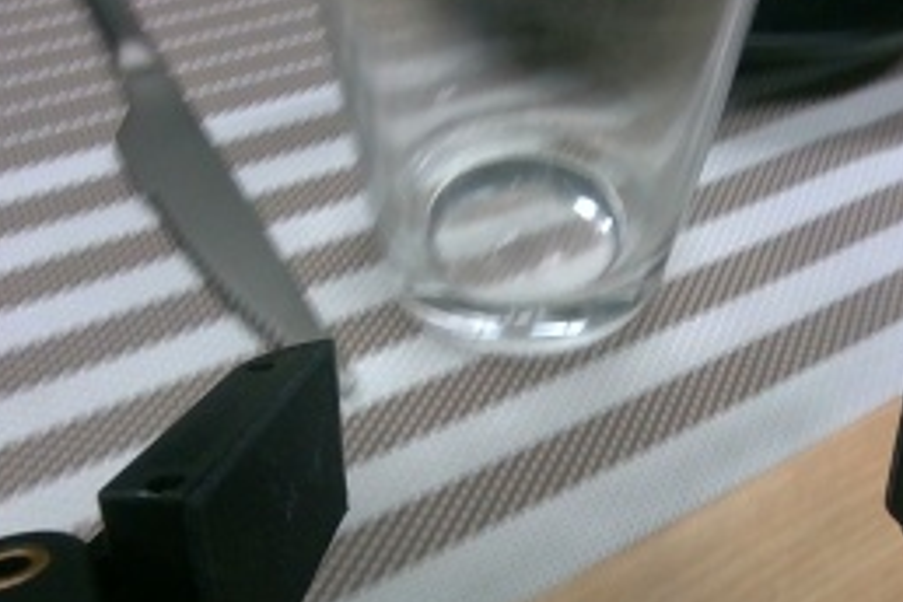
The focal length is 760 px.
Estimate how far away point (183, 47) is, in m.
0.214
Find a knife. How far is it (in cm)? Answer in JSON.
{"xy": [180, 176], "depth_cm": 18.2}
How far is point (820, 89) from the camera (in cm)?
21.9
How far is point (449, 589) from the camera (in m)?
0.130
